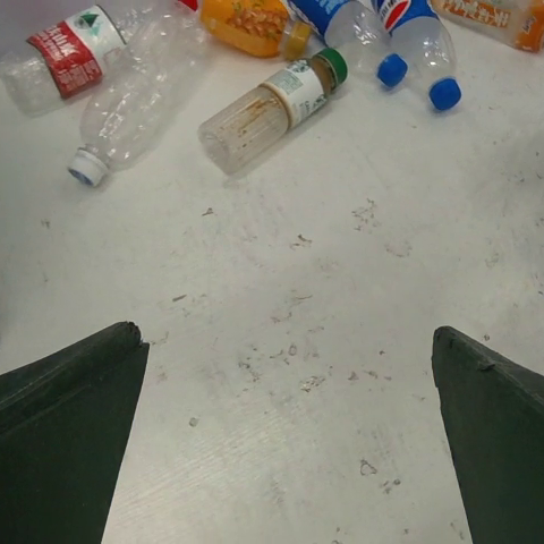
If the bottle seen at 249,125 were moved halfway toward the green cap seen at 333,57, would it then be right of the green cap seen at 333,57 in the camera's view? No
If my eyes are on the bottle seen at 249,125 and I'm where the camera is, should I glance left or right to spot the green cap seen at 333,57? Right
